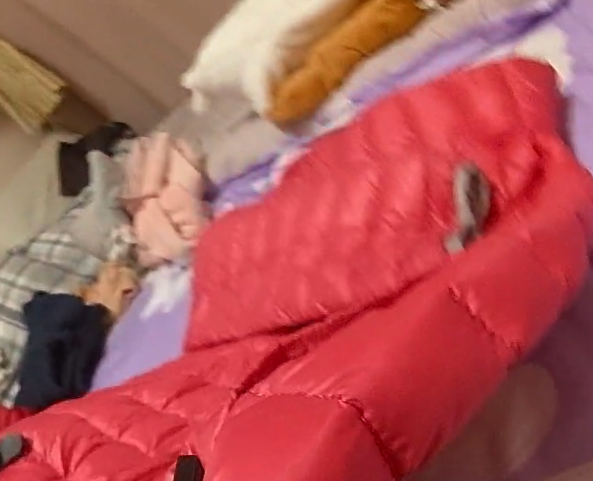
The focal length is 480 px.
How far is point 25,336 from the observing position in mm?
989

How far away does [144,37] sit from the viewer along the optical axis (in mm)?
1598

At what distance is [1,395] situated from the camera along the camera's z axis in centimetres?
89.0

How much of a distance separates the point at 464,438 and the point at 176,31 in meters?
1.666

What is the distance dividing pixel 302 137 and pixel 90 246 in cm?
75.0

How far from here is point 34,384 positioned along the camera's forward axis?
80.1 centimetres

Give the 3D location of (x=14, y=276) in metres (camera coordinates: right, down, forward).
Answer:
(-0.750, 0.070, 1.139)

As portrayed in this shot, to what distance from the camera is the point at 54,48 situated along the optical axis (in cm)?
164.9

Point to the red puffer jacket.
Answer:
[384,312]

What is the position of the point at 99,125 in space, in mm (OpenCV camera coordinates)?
(-806, -521, 1897)

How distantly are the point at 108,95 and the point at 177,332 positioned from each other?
1471 mm

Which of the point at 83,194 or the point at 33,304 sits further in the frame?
the point at 83,194

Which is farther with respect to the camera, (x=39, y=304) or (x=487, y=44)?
(x=39, y=304)

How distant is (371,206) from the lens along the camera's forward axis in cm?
33.5

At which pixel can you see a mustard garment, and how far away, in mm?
(345, 45), 668 mm

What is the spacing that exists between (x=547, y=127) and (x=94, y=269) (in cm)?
117.9

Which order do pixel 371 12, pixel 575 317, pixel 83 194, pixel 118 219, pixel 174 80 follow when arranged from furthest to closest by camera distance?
pixel 174 80
pixel 83 194
pixel 118 219
pixel 371 12
pixel 575 317

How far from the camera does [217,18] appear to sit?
151.2 cm

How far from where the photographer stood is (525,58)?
13.98 inches
